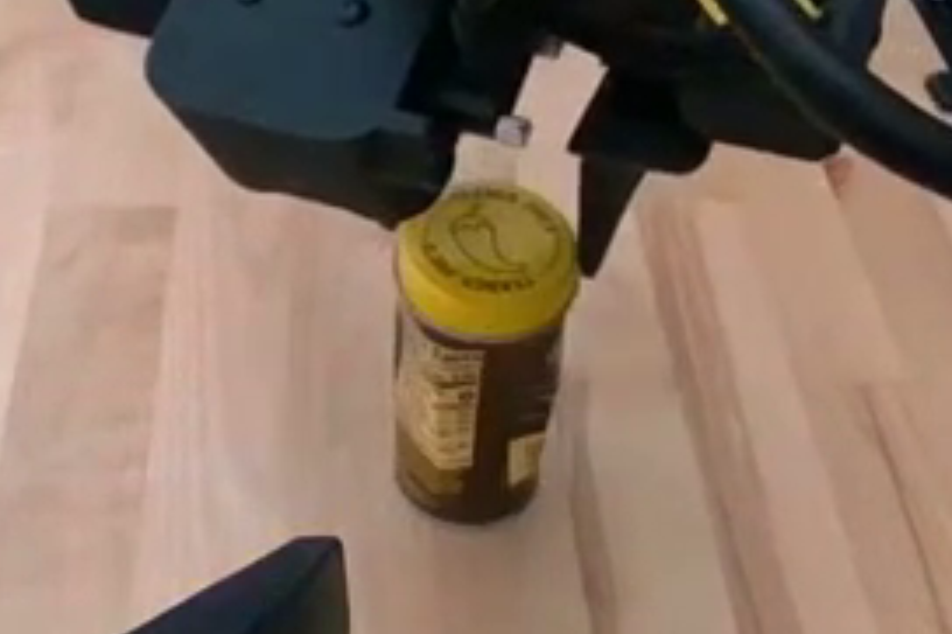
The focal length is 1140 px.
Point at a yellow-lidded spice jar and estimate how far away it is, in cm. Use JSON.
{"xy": [488, 250], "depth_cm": 30.2}
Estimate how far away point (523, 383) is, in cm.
32.1
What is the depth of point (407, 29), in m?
0.189
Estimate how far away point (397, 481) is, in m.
0.381
